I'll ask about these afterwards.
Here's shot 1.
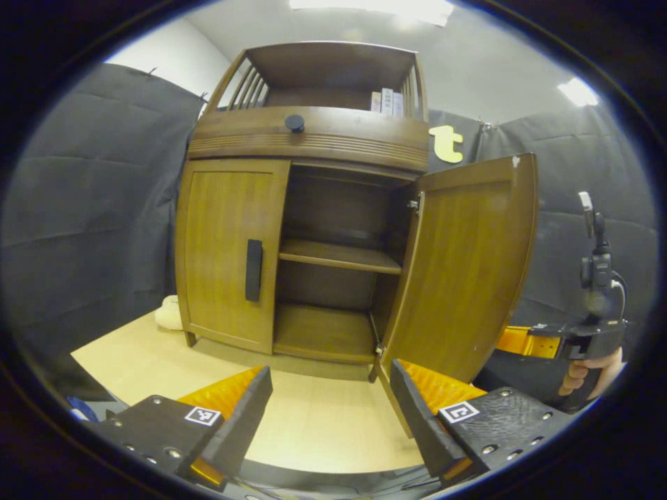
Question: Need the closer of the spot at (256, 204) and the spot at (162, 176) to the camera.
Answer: the spot at (256, 204)

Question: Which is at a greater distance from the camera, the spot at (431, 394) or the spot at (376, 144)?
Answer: the spot at (376, 144)

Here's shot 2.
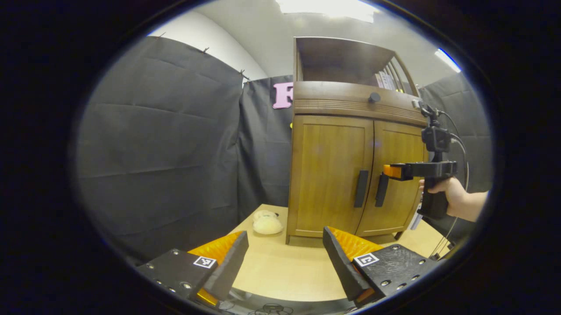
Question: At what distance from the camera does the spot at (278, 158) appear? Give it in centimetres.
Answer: 128.6 cm

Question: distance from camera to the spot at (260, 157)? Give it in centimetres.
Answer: 132.2 cm

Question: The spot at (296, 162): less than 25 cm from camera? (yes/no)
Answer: no

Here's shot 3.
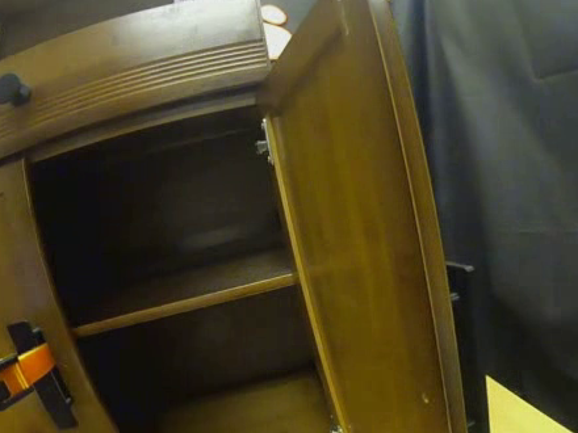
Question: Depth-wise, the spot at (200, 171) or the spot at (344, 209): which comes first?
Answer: the spot at (344, 209)

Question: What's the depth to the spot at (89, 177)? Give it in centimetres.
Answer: 69.9 cm

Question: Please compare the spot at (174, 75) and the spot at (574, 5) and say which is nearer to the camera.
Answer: the spot at (174, 75)

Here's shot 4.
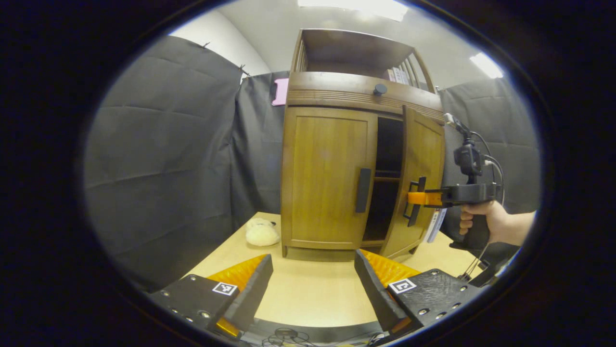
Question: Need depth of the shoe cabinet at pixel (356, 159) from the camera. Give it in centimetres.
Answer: 45.3 cm

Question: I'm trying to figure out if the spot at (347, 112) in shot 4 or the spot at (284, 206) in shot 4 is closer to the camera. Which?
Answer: the spot at (347, 112) in shot 4

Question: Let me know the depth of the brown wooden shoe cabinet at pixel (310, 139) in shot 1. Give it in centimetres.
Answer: 41.2 cm

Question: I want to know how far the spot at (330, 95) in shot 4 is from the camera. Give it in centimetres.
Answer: 41.3 cm

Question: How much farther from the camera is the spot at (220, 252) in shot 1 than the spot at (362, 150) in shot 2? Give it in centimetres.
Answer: 6.6 cm

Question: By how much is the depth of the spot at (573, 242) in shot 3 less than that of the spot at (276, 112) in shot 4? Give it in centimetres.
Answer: 46.4 cm

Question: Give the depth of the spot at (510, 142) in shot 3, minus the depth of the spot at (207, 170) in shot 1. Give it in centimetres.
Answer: 43.2 cm

